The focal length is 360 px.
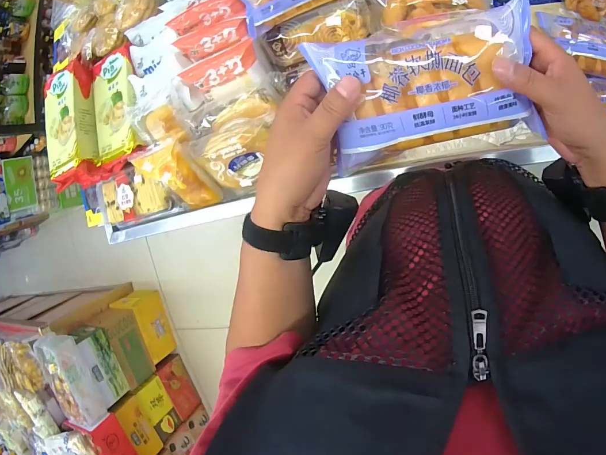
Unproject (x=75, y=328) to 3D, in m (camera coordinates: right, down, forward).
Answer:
(-1.065, 0.443, 1.330)

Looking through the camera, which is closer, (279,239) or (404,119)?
(404,119)

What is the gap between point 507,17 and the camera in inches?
7.95

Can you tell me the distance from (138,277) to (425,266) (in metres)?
1.77

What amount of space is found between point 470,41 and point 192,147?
443 mm

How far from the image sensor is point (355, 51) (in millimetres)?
252

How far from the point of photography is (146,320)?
5.157ft

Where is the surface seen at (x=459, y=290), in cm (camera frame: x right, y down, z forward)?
(9.6, 3.9, 20.2)

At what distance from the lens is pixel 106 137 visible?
0.58m

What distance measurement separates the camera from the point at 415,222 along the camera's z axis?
27.1cm

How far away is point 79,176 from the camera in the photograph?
0.56 metres

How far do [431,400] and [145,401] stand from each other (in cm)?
167.1

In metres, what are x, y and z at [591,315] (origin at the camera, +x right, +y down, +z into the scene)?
(0.170, 0.054, 0.155)

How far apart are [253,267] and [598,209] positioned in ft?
1.04

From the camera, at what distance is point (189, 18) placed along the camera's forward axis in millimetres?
474

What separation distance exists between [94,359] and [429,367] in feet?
4.92

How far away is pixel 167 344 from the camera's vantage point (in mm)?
1642

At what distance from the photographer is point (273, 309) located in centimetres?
32.4

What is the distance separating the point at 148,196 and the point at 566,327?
25.74 inches
